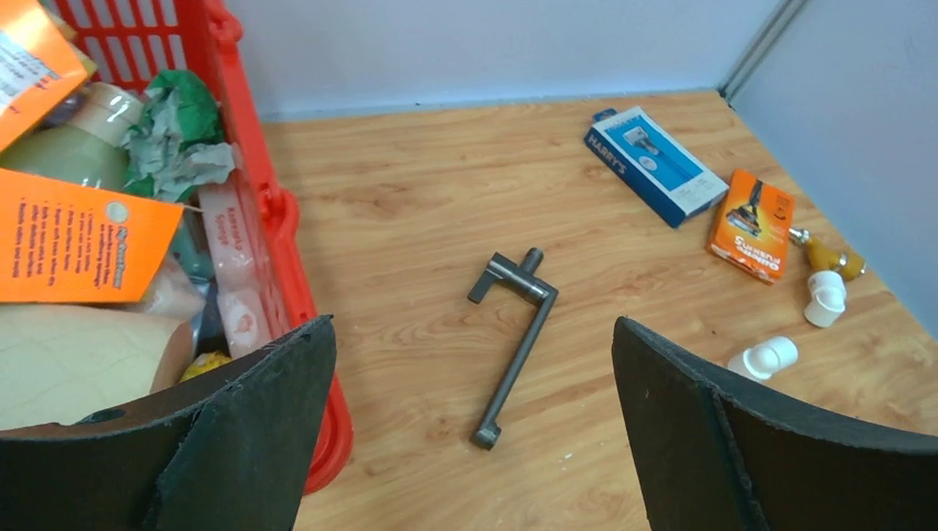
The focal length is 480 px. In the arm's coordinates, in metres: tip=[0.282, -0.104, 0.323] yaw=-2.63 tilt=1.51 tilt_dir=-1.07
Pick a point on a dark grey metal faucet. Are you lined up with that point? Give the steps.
Dark grey metal faucet: at (502, 271)
Spot straight below the gripper: (401, 501)
Offset right in the image: about 0.087 m
Offset up in the image: about 0.231 m
Image right, in the arm's axes = (cos(yaw), sin(yaw)) = (cos(-2.63), sin(-2.63)) = (-0.872, -0.490)
Image up, in the arm's axes = (-sin(yaw), cos(yaw)) = (0.490, -0.872)
Move = offset right * image right + offset up * image up = 0.087 * (-0.872, -0.490) + 0.231 * (0.490, -0.872) = (0.037, -0.244) m
Target = tip + move = (0.282, -0.104) + (0.037, -0.244) = (0.319, -0.348) m
Length of the move = sqrt(0.037^2 + (-0.244)^2) = 0.247 m
Lined up (within 0.02 m)? 0.247 >= 0.02, so no
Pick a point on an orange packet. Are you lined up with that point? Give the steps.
Orange packet: at (86, 237)
Spot straight below the gripper: (401, 501)
Offset right in the image: about -0.197 m
Offset up in the image: about 0.093 m
Image right, in the arm's axes = (cos(yaw), sin(yaw)) = (cos(-2.63), sin(-2.63)) = (-0.872, -0.490)
Image up, in the arm's axes = (-sin(yaw), cos(yaw)) = (0.490, -0.872)
Move = offset right * image right + offset up * image up = -0.197 * (-0.872, -0.490) + 0.093 * (0.490, -0.872) = (0.217, 0.015) m
Target = tip + move = (0.282, -0.104) + (0.217, 0.015) = (0.499, -0.089) m
Length of the move = sqrt(0.217^2 + 0.015^2) = 0.218 m
Lined up (within 0.02 m)? 0.218 >= 0.02, so no
